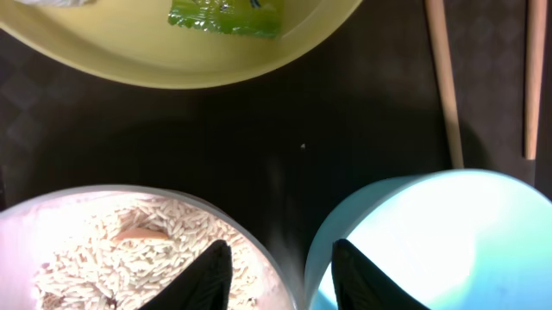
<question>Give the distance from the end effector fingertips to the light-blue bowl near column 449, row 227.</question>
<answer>3.8 inches</answer>
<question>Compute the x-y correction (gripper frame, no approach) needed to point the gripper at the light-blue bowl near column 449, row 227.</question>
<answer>Right: 3.4 inches / down: 0.8 inches</answer>
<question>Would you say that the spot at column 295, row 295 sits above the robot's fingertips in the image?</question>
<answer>No</answer>
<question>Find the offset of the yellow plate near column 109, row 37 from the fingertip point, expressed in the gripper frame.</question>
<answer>Left: 2.7 inches / up: 2.6 inches / forward: 2.1 inches</answer>
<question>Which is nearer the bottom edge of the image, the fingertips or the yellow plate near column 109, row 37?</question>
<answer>The fingertips</answer>
